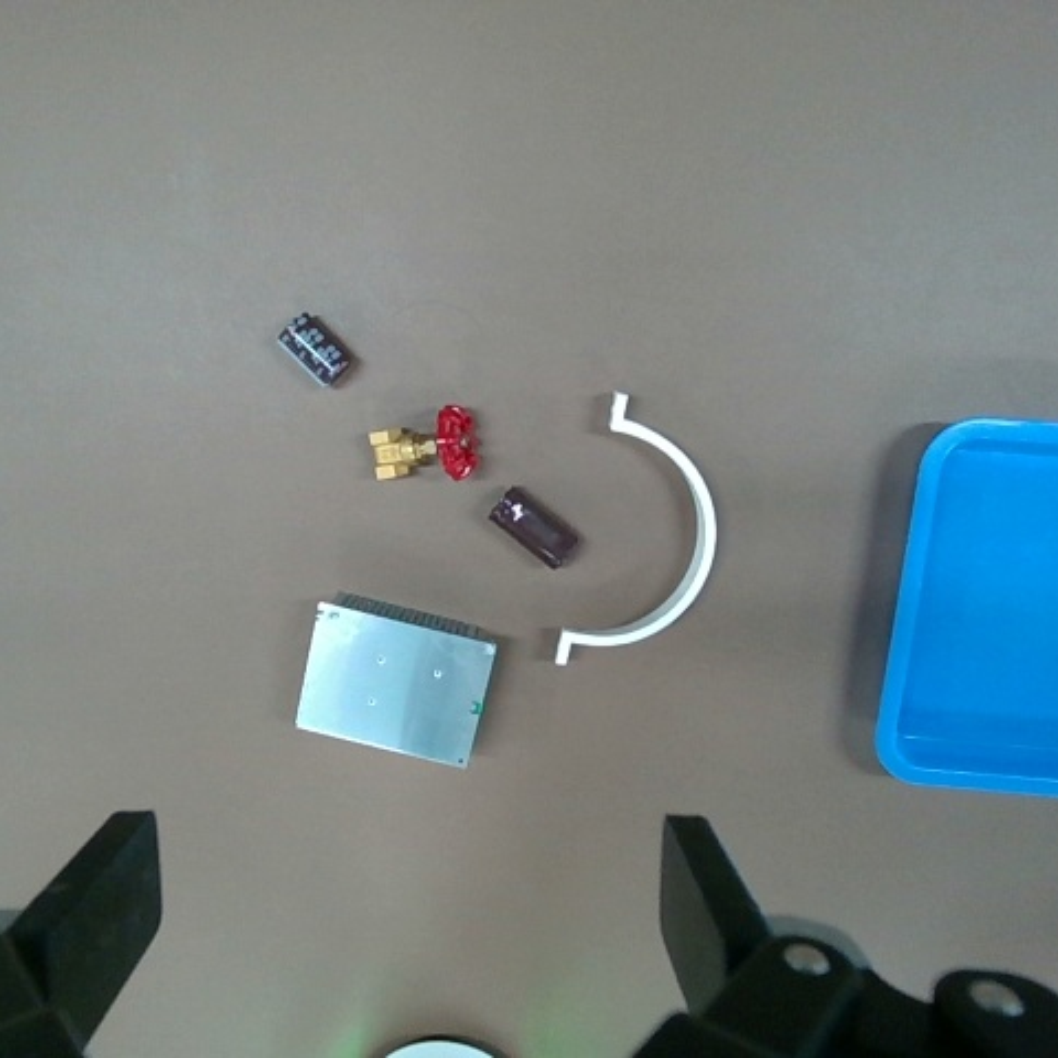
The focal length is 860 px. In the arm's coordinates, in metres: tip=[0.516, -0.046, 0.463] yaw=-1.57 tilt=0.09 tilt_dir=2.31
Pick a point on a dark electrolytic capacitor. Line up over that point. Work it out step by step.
Dark electrolytic capacitor: pixel (523, 516)
Where the gripper would land: (490, 529)
Offset right in the image ≈ 0.024 m
Offset up in the image ≈ 0.013 m
Image right, in the arm's axes = (cos(yaw), sin(yaw)) = (cos(-1.57), sin(-1.57)) = (0.001, -1.000)
Image up, in the arm's axes = (-sin(yaw), cos(yaw)) = (1.000, 0.001)
Move = offset right × image right + offset up × image up = 0.024 × (0.001, -1.000) + 0.013 × (1.000, 0.001) = (0.013, -0.024) m
New position = tip + move = (0.516, -0.046) + (0.013, -0.024) = (0.529, -0.070) m
Distance to move = √(0.013² + (-0.024)²) = 0.027 m
Lined up before moving (within 0.02 m)? 0.027 ≥ 0.02, so no
